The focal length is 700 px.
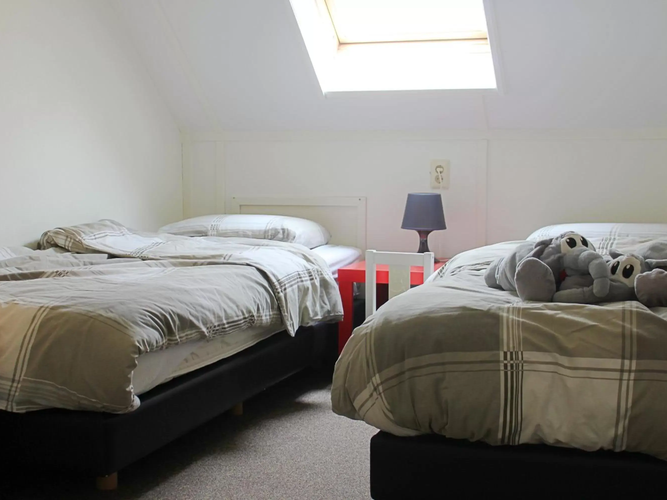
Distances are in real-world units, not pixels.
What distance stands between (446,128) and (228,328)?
178 cm

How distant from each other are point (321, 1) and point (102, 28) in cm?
103

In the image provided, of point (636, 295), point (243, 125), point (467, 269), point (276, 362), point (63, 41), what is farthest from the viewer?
point (243, 125)

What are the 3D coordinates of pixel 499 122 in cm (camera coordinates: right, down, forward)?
(78, -60, 330)

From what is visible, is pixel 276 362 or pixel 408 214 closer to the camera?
pixel 276 362

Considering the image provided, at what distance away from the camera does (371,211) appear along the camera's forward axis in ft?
11.7

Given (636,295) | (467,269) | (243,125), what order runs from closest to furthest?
(636,295) < (467,269) < (243,125)

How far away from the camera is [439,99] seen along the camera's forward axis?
3259mm

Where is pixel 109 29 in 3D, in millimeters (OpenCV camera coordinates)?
(-1059, -1042, 3313)

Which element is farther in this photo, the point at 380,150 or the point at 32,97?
the point at 380,150

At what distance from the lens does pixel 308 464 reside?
80.2 inches

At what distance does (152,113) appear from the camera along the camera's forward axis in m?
3.65

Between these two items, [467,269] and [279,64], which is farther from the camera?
[279,64]

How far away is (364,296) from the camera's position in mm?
3286

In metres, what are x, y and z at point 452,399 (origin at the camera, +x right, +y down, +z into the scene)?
(0.23, 0.29, 1.36)

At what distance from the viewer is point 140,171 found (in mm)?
3561

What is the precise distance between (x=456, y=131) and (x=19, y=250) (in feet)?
6.63

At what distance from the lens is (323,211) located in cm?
364

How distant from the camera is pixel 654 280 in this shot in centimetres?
145

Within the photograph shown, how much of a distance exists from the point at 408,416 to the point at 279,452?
0.85 m

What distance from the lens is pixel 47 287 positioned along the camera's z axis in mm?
1909

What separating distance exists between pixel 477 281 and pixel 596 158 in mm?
1627

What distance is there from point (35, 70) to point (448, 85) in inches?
70.9
